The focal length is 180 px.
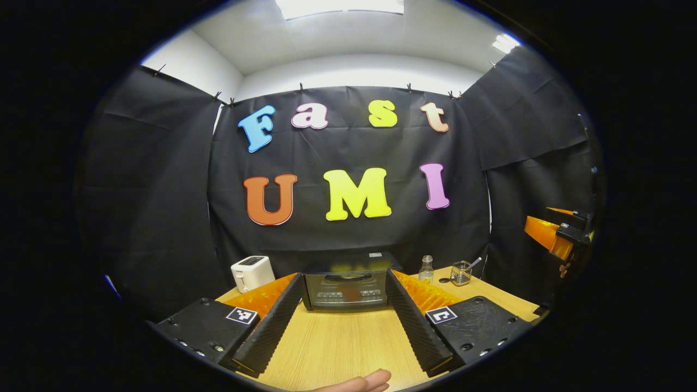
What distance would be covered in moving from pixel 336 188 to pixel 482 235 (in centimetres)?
92.1

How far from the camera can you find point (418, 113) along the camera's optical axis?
92.7 centimetres

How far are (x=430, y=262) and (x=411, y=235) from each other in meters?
0.319

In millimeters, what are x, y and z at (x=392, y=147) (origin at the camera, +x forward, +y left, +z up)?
(907, -261, 326)

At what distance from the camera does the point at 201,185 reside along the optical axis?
2.225 ft

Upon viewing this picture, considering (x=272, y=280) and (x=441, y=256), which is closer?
(x=272, y=280)

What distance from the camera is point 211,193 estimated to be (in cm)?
75.5

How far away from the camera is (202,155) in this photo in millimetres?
677

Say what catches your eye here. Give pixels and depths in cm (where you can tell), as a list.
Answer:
- wooden table [337, 348]
- electric oven [348, 284]: 46.7 cm
- white toaster [252, 273]: 54.0 cm

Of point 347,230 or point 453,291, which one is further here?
point 347,230

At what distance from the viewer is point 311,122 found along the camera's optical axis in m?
0.899

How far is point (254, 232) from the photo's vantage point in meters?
0.811

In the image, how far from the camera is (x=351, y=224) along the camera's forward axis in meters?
0.841

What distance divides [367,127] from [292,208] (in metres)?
0.651

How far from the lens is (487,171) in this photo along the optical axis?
32.39 inches

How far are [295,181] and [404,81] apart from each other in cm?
122.8

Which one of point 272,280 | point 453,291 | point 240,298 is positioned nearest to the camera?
point 240,298

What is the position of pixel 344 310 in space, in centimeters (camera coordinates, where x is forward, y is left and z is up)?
(48.9, 0.6, -43.5)
